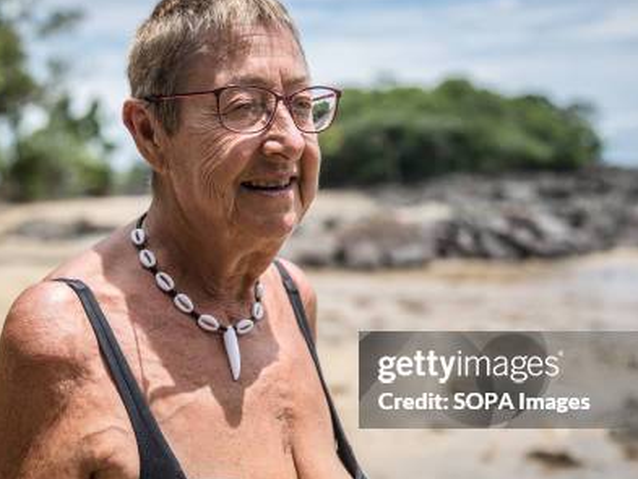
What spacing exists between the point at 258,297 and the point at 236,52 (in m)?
0.55

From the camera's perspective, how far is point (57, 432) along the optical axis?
157 cm

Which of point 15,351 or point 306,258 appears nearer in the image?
point 15,351

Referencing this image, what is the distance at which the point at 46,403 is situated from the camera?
1.57 meters

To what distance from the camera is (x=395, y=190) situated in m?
35.5

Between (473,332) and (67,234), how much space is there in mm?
14381

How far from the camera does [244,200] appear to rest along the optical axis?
1.80 meters

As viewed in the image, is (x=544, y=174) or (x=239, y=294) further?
(x=544, y=174)

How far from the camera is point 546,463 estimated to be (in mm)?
6160

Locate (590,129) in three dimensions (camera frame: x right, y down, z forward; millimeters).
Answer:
(12788, -5203, 47508)

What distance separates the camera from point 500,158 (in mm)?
41300

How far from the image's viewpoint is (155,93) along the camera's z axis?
1.77 meters

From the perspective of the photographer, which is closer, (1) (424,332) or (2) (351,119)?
(1) (424,332)

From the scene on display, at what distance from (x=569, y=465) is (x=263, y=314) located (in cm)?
457

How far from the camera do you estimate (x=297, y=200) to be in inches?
73.6

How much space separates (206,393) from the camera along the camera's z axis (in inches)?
70.7

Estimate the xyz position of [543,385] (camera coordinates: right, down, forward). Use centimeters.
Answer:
(148, 97, 657)

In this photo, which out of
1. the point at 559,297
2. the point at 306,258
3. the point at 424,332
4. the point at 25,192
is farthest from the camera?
the point at 25,192

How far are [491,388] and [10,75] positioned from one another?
96.4 ft

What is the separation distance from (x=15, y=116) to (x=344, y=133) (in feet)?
41.1

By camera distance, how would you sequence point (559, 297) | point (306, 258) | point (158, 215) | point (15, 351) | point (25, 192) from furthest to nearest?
point (25, 192), point (306, 258), point (559, 297), point (158, 215), point (15, 351)

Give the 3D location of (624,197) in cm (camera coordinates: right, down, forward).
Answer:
(975, -134, 3215)

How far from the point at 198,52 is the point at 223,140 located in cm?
16
